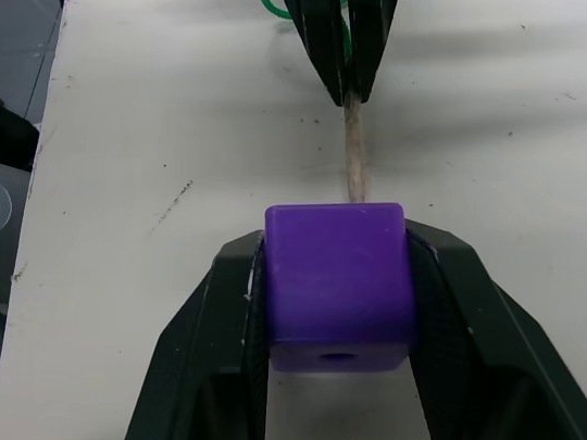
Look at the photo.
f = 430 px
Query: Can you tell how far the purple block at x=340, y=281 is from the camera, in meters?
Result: Approximately 0.078 meters.
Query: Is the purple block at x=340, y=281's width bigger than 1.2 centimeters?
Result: Yes
